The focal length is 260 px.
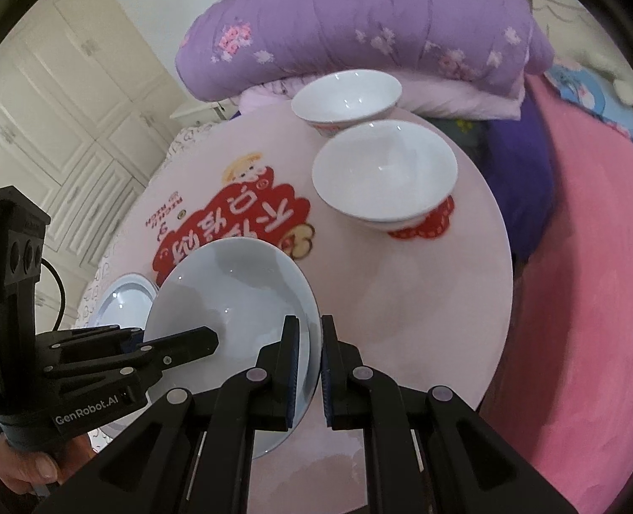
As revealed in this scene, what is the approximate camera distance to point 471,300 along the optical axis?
0.582ft

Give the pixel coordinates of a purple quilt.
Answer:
(353, 35)

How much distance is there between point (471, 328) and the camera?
6.62 inches

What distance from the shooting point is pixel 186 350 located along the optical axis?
127 mm

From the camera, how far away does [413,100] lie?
1.645 feet

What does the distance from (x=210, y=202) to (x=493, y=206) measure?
34.3 centimetres

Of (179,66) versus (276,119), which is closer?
(276,119)

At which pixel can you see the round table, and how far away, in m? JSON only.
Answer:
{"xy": [458, 317], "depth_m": 0.176}

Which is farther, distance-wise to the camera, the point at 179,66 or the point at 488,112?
the point at 179,66

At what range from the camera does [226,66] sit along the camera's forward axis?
0.508 meters

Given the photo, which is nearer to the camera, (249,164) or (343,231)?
(343,231)

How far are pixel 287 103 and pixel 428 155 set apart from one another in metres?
0.313

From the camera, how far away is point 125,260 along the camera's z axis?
1.131 ft

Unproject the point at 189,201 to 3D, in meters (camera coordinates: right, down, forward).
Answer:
(-0.190, -0.083, 0.349)

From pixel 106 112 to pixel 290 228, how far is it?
1.908 meters

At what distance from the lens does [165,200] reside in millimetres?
379

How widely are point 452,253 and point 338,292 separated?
10.5 centimetres

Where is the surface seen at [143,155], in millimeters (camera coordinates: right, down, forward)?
(-1295, -770, 1518)

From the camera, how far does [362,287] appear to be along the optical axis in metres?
0.214
